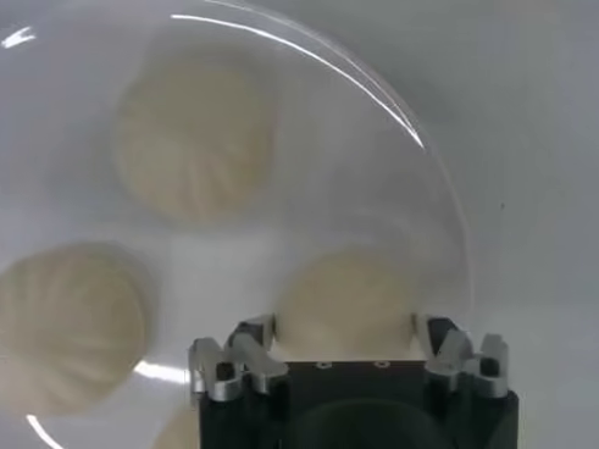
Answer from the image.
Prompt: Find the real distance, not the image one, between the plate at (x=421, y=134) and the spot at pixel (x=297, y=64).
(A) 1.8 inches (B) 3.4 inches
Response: B

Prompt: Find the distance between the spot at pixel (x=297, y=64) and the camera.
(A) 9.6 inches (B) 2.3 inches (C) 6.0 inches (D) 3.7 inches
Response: A

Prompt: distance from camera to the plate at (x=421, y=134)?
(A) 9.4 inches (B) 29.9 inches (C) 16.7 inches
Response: A

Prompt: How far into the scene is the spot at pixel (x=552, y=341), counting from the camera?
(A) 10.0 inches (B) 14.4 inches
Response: A

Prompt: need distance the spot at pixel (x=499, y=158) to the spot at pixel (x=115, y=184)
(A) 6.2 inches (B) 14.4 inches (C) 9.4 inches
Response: C

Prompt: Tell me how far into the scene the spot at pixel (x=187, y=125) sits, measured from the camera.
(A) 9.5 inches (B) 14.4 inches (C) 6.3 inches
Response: A

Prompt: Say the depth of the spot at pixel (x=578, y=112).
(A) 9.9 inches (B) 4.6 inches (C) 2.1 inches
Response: A

